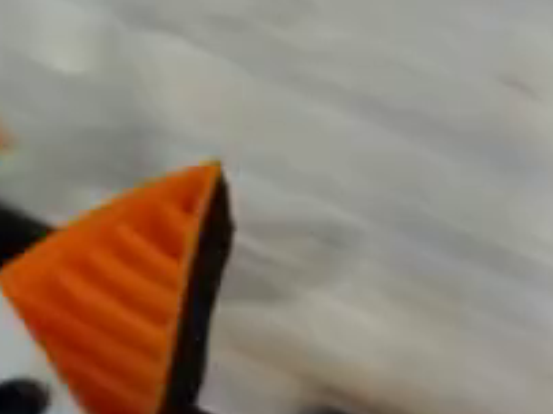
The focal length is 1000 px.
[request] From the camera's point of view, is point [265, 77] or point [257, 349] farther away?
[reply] point [257, 349]
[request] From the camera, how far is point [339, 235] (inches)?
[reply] ~17.9 inches
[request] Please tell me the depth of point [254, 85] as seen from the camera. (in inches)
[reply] ~17.6 inches
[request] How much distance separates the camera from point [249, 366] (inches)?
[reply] ~20.4 inches
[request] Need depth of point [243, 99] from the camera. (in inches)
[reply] ~17.8 inches
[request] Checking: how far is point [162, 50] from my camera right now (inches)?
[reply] ~18.4 inches
